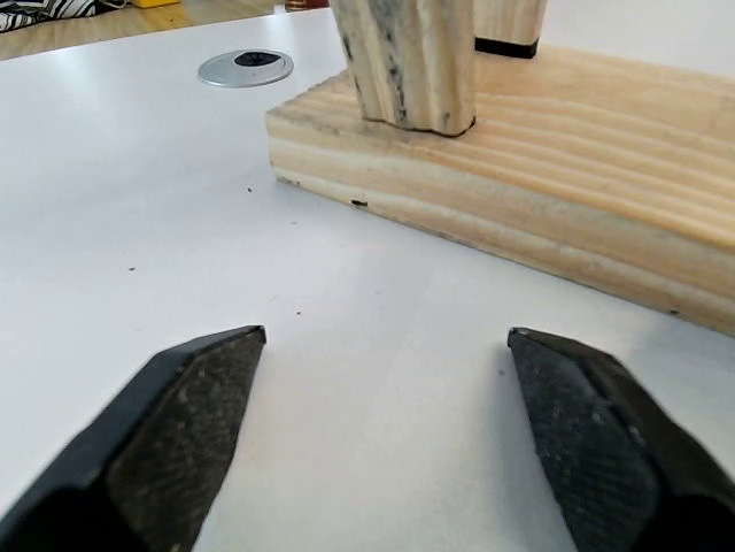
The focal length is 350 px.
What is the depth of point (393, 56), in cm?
11.4
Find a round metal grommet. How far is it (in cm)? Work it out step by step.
Location: (244, 69)
Edges: (198, 69), (292, 69)
Size in the image = 292 - 198 = 94 px
Real size: about 6.5 cm
Depth = focal length * real size / size in the image = 350 * 6.5 / 94 = 24.2 cm
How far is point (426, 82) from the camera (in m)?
0.115
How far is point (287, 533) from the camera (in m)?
0.075
